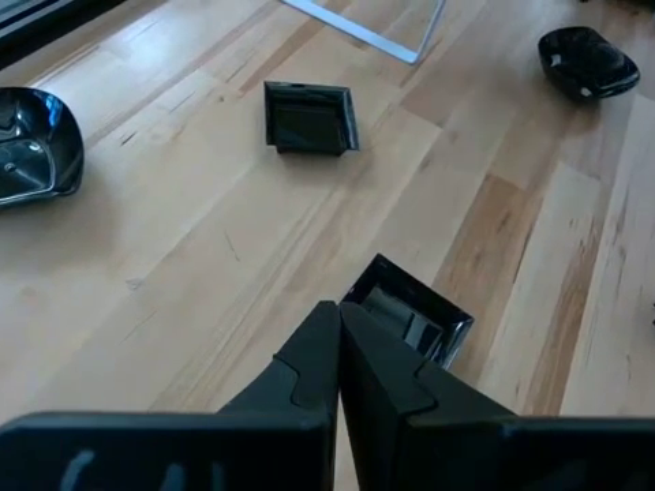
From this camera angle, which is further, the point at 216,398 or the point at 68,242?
the point at 68,242

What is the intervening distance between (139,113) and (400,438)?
0.956 ft

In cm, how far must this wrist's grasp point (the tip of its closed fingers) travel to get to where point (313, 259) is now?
14.9

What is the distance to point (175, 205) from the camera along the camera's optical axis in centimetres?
25.9

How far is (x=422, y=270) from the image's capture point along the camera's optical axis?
0.269 metres

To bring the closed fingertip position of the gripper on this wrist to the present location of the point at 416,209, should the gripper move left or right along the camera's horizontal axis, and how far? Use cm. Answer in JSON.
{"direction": "right", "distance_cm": 5.4}

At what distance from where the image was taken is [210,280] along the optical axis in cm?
23.8

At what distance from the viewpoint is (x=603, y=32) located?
0.477m

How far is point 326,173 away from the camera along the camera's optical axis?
11.64 inches

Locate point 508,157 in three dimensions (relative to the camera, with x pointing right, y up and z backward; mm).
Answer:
(135, 66, -340)

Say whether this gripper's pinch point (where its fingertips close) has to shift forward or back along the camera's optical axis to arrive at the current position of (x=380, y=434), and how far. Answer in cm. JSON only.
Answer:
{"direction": "back", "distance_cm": 3.9}

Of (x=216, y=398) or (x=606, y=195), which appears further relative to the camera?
(x=606, y=195)

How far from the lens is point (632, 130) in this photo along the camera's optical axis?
38.9 centimetres

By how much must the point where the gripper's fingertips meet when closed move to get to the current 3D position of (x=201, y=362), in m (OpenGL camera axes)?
(-0.066, -0.037, -0.104)

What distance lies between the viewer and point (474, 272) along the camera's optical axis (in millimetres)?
276

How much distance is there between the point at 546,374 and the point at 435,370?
0.209m

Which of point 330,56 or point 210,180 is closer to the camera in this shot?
point 210,180

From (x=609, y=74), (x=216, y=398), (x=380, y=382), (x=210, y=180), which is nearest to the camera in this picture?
(x=380, y=382)

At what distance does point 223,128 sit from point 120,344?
0.521ft

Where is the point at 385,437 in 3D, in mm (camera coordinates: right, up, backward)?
(9, -30, -68)

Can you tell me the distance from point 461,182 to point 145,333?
0.750 ft

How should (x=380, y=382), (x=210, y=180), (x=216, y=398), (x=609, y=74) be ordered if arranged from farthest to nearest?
(x=609, y=74)
(x=210, y=180)
(x=216, y=398)
(x=380, y=382)

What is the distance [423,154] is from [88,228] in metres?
0.227

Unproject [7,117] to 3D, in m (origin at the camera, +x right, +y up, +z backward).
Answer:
(-0.184, 0.074, -0.243)

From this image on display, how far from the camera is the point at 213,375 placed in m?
0.211

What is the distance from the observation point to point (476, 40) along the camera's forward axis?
0.422 meters

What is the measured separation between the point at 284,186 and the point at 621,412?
22.9 centimetres
